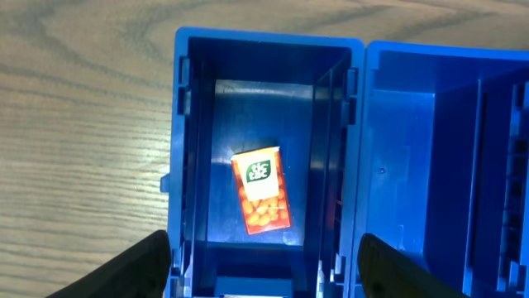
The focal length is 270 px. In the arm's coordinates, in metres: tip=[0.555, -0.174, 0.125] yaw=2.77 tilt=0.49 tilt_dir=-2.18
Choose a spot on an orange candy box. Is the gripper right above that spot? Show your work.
Orange candy box: pixel (264, 189)
Spot straight below the gripper: (251, 200)
Offset right in the picture ≈ 0.010 m
Offset up in the picture ≈ 0.007 m
Picture right, in the arm's axes = (cos(yaw), sin(yaw)) = (cos(2.77), sin(2.77)) = (-0.932, 0.363)
Picture up, in the arm's axes = (-sin(yaw), cos(yaw)) = (-0.363, -0.932)
Move = offset right × picture right + offset up × picture up = 0.010 × (-0.932, 0.363) + 0.007 × (-0.363, -0.932) = (-0.012, -0.003) m
New position = tip + move = (0.555, -0.174) + (-0.012, -0.003) = (0.543, -0.177) m
Length of the move = √((-0.012)² + (-0.003)²) = 0.012 m
Lined up (within 0.02 m)? 0.012 < 0.02, so yes
